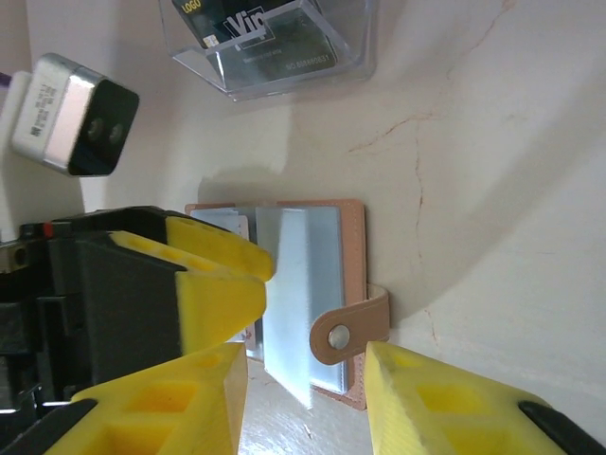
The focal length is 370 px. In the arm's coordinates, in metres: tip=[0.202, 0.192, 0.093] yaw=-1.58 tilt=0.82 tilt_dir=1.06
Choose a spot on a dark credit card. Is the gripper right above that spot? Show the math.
Dark credit card: at (270, 43)
Where the gripper would land: (441, 295)
Offset right in the picture ≈ -0.081 m
Offset up in the picture ≈ 0.114 m
Picture right, in the arm's axes = (cos(yaw), sin(yaw)) = (cos(-1.58), sin(-1.58)) = (-0.009, -1.000)
Picture up, in the arm's axes = (-sin(yaw), cos(yaw)) = (1.000, -0.009)
Move = offset right · picture right + offset up · picture up = -0.081 · (-0.009, -1.000) + 0.114 · (1.000, -0.009) = (0.115, 0.080) m
Target = tip + move = (0.202, 0.192) + (0.115, 0.080) = (0.317, 0.272) m
Length of the move = √(0.115² + 0.080²) = 0.140 m
Lined up (within 0.02 m)? 0.140 ≥ 0.02, so no
